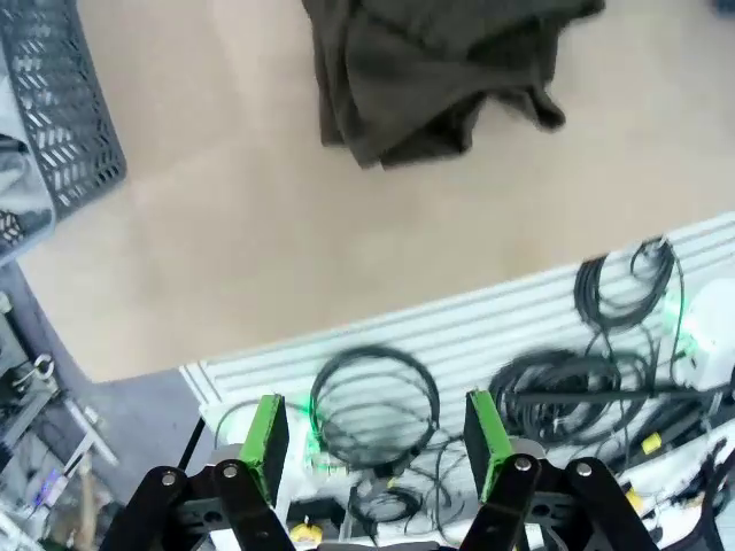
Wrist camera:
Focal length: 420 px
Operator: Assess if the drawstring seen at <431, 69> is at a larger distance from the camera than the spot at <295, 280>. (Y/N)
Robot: N
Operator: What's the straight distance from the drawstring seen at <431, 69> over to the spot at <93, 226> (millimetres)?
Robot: 386
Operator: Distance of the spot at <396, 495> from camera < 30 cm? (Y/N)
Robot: N
